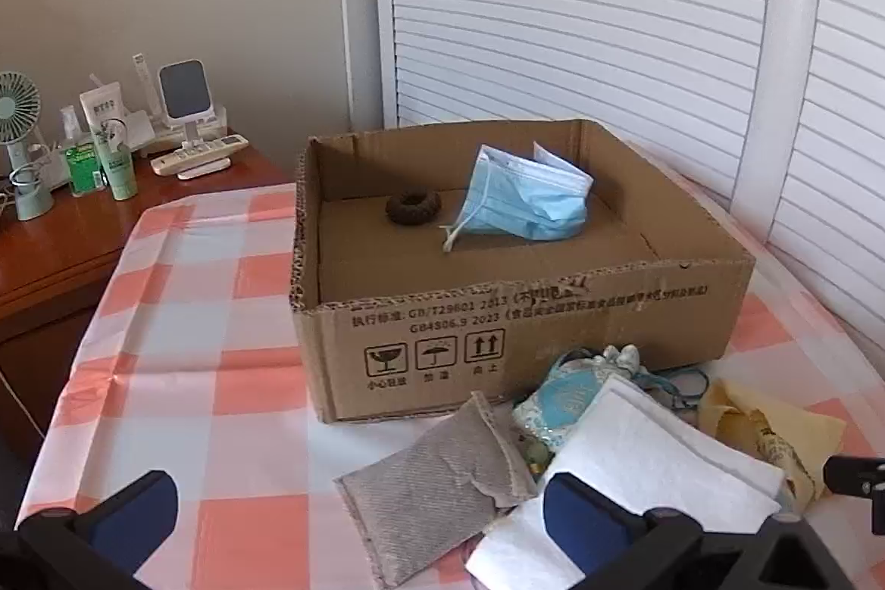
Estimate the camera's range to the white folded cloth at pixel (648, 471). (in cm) About 20.3 cm
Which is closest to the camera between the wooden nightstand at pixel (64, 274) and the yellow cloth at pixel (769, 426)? The yellow cloth
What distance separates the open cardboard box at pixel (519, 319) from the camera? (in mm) About 266 mm
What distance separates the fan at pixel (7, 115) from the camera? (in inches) About 24.4 in
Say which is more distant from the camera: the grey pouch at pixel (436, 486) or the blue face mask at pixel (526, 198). The blue face mask
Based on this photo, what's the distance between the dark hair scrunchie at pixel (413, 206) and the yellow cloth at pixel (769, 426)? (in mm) About 300 mm
